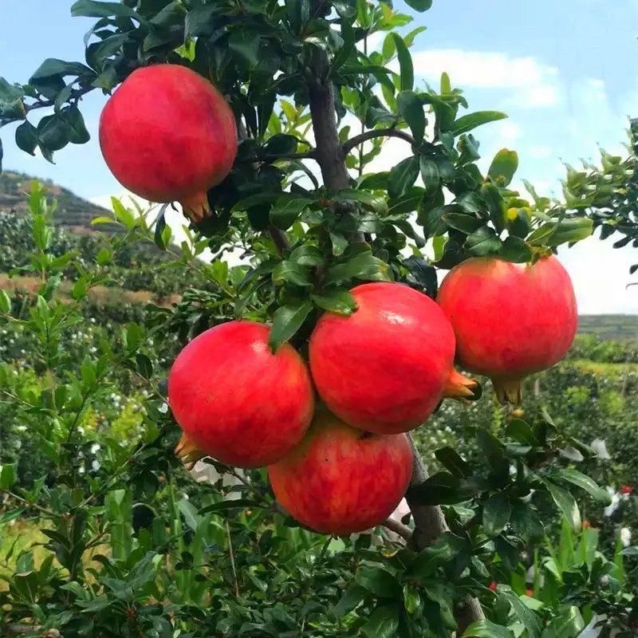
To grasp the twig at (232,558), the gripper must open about 0.3 cm.
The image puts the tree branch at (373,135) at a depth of 74.5 cm.
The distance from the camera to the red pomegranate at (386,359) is 61.8 cm.
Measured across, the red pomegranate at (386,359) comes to 8.6 cm.
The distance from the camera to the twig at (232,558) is 105.2 cm.
